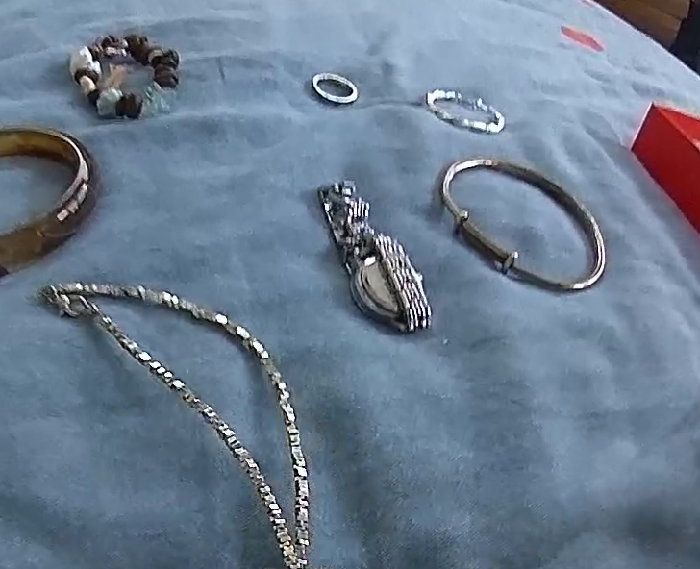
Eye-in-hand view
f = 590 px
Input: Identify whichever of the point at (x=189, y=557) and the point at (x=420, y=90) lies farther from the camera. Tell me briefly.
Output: I think the point at (x=420, y=90).
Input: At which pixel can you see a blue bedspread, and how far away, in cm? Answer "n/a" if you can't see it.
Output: (x=477, y=474), 14.5 centimetres
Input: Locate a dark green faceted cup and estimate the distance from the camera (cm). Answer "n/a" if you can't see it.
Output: n/a
